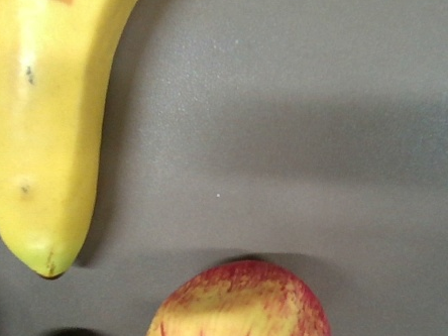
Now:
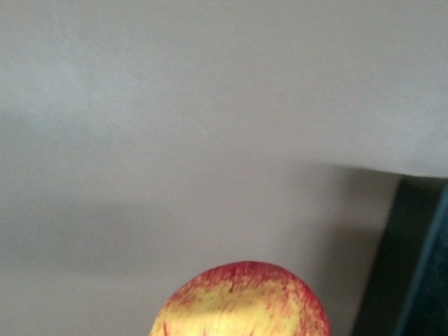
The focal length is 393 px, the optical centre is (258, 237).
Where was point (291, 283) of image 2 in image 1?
moved
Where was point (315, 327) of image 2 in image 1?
moved
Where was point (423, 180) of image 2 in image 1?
out of view
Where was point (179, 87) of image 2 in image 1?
out of view
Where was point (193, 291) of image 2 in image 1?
moved
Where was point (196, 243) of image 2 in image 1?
out of view
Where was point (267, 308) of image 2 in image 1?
moved
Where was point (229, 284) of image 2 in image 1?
moved
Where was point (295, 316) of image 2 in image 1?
moved
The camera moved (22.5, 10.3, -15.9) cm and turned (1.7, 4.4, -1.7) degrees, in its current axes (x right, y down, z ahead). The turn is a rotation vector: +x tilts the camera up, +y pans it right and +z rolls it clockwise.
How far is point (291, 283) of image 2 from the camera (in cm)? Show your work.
Match in image 1: it moved, so can't triangulate
Depth ≈ 14.3 cm
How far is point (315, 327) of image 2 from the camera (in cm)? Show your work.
Match in image 1: it moved, so can't triangulate
Depth ≈ 13.1 cm
